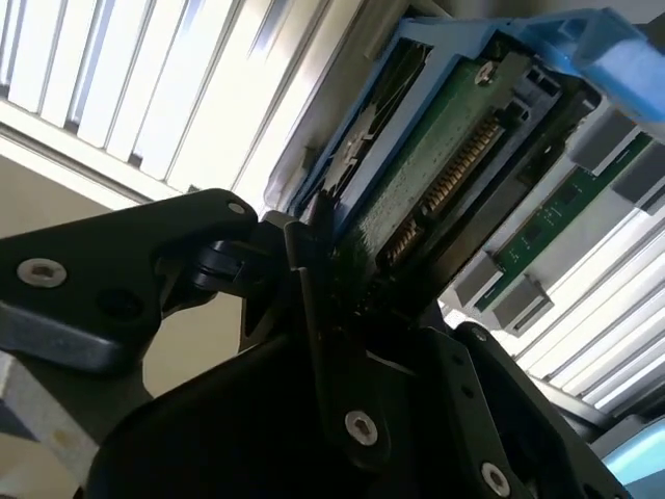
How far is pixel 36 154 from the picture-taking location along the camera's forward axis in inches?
10.39

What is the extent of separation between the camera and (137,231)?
0.286 feet

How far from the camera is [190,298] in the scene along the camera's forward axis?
102 millimetres

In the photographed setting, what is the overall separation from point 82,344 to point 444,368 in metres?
0.071

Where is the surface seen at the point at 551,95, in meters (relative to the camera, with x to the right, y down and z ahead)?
(0.048, -0.033, 0.089)

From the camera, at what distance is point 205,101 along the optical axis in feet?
0.793

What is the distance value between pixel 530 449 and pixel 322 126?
192 mm

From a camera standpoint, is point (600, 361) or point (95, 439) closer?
point (95, 439)

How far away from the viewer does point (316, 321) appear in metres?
0.087

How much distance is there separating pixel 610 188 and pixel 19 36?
0.355 metres

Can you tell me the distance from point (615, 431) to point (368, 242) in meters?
0.355

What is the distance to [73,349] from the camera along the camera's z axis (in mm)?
64

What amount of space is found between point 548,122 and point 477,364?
0.209 feet

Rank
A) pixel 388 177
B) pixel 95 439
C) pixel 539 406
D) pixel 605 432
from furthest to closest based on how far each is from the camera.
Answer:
1. pixel 605 432
2. pixel 388 177
3. pixel 539 406
4. pixel 95 439

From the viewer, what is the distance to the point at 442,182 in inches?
3.99

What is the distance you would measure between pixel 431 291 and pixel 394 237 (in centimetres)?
1.8

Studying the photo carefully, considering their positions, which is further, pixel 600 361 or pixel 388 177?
pixel 600 361

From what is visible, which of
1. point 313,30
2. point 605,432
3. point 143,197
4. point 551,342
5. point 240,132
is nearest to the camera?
point 313,30

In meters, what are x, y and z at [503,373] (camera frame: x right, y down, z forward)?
(0.045, 0.033, 0.106)

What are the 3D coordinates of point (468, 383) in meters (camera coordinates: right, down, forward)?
(0.030, 0.030, 0.090)

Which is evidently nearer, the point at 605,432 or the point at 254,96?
the point at 254,96

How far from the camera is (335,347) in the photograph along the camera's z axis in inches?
3.23

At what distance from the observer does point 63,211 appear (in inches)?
11.21
